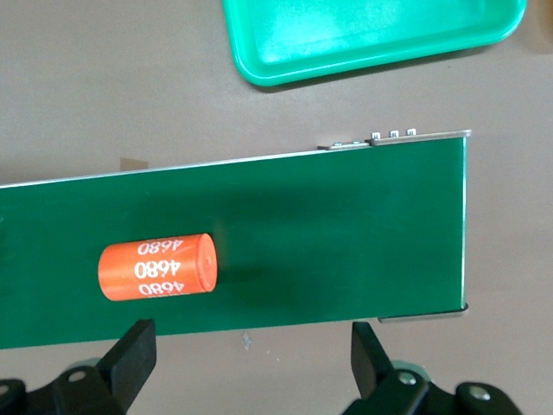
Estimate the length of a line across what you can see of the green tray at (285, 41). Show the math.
Actual size ≈ 22.7 cm
Edge pixels: (230, 43), (490, 43)
Size in pixels = 490 − 230 = 260 px
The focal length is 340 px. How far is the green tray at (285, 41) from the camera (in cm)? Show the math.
Depth = focal length × actual size ÷ size in pixels = 340 × 22.7 ÷ 260 = 29.7 cm
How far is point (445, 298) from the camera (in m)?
0.29
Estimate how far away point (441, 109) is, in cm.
32.3
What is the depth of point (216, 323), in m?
0.29
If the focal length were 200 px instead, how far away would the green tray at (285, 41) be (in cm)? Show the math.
Depth = focal length × actual size ÷ size in pixels = 200 × 22.7 ÷ 260 = 17.5 cm
